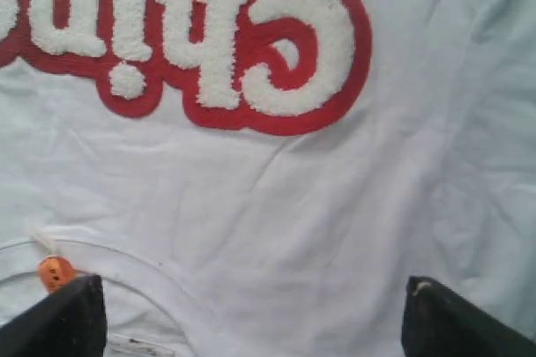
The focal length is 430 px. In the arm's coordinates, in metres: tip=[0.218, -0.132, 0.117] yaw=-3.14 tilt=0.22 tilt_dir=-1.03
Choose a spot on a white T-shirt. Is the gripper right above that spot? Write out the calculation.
White T-shirt: pixel (256, 163)
Going straight down, the gripper lands at: (280, 209)
Offset right in the picture ≈ -0.014 m
Offset up in the picture ≈ 0.026 m
Picture right, in the arm's axes = (cos(yaw), sin(yaw)) = (cos(-3.14), sin(-3.14)) = (-1.000, -0.002)
Picture up, in the arm's axes = (-sin(yaw), cos(yaw)) = (0.002, -1.000)
Move = offset right × picture right + offset up × picture up = -0.014 × (-1.000, -0.002) + 0.026 × (0.002, -1.000) = (0.014, -0.026) m
Goal = tip + move = (0.218, -0.132) + (0.014, -0.026) = (0.232, -0.158) m
Length of the move = √(0.014² + (-0.026)²) = 0.030 m
Lined up (within 0.02 m)? 0.030 ≥ 0.02, so no
